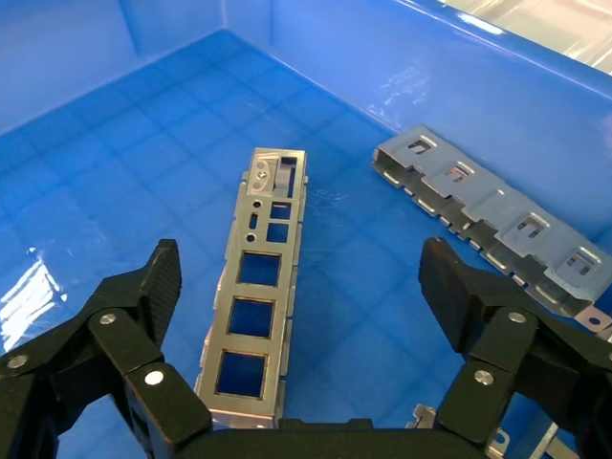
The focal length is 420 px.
From the look of it, point (503,272) is 19.7 centimeters from the camera.
In this image, the depth of the slotted plate at (491,221) is roughly 19.5 centimeters.
Of point (464,292) and point (521,154), the more distant from the viewpoint is point (521,154).
The front-to-back separation from point (600,355) back to point (322,231) is 10.4 centimeters.
Point (270,409) is at a depth of 12.8 centimeters.
The camera sees point (283,37) at a depth of 27.6 centimeters.
